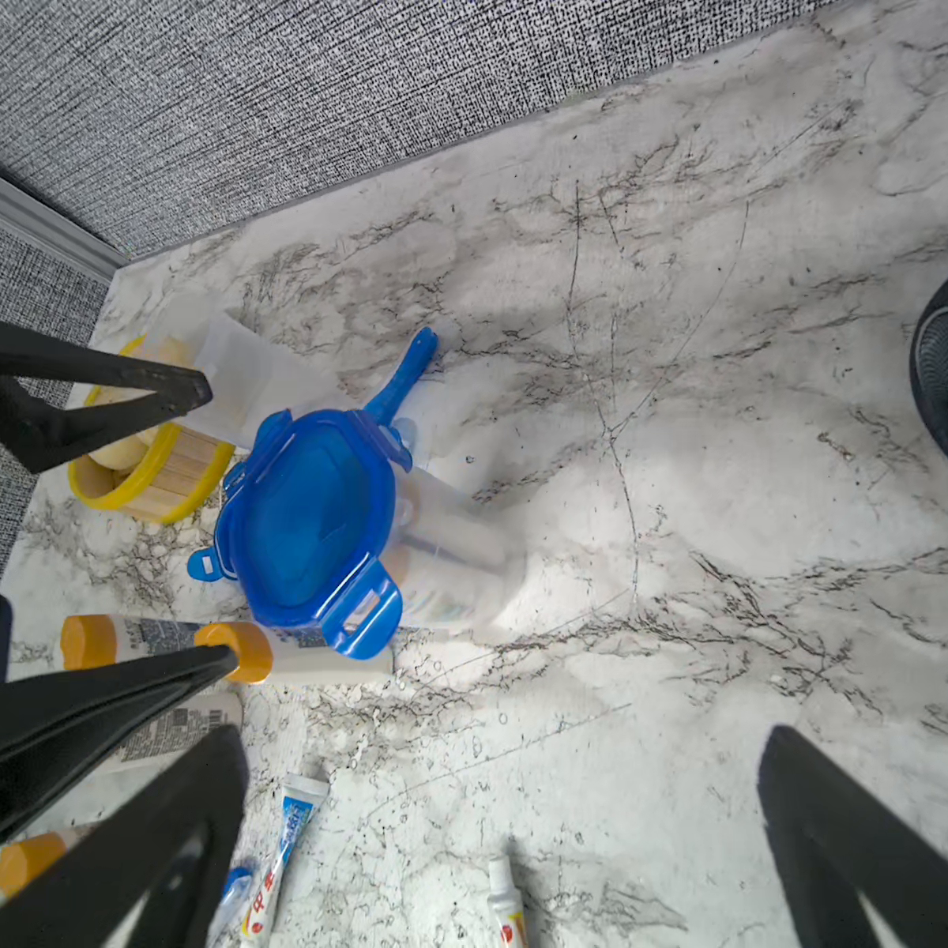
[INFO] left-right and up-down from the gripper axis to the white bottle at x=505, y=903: 0 cm left and 21 cm down
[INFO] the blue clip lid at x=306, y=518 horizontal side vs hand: Left
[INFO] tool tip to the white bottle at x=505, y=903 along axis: 8 cm
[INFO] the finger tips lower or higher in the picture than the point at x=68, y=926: Higher
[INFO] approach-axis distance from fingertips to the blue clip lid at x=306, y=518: 12 cm
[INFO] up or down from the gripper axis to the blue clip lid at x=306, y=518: Down
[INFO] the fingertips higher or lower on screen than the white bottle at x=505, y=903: Higher
